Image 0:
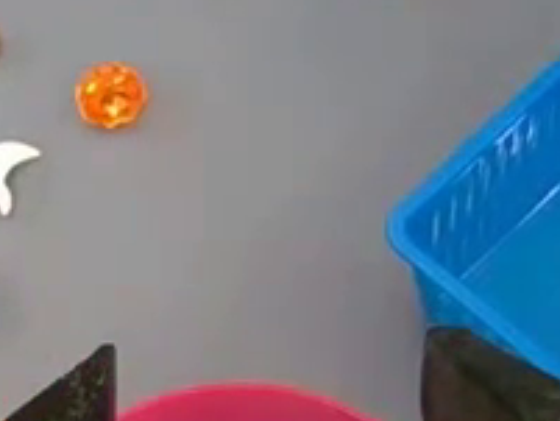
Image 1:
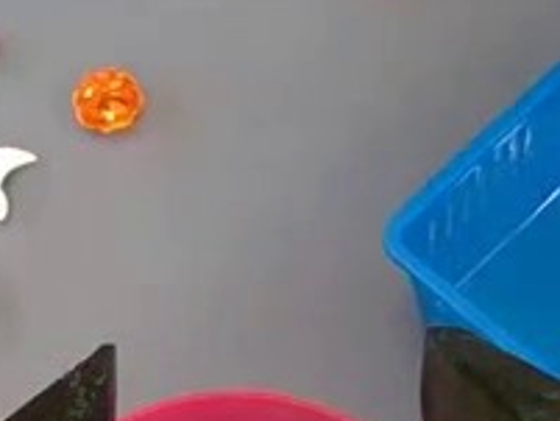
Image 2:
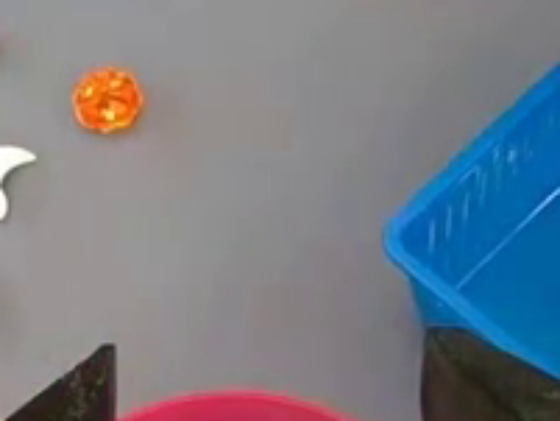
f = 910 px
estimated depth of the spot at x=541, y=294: 0.281 metres
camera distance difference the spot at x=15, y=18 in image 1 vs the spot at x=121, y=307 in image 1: 0.057 metres
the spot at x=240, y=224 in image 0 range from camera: 0.294 metres
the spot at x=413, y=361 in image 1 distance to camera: 0.273 metres
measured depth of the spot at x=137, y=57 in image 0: 0.327 metres
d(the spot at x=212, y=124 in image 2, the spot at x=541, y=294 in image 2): 0.119 metres
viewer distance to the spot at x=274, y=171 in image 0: 0.304 metres
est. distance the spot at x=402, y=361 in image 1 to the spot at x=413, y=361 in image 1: 0.003 metres
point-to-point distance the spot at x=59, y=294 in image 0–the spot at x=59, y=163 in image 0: 0.049 metres
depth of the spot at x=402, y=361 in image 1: 0.273 metres
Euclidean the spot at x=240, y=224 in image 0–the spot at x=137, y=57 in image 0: 0.079 metres
